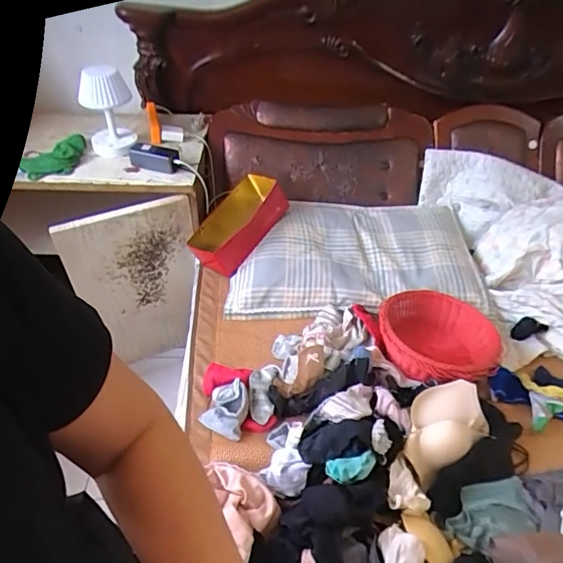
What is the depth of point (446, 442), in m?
0.905
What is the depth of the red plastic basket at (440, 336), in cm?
114.0
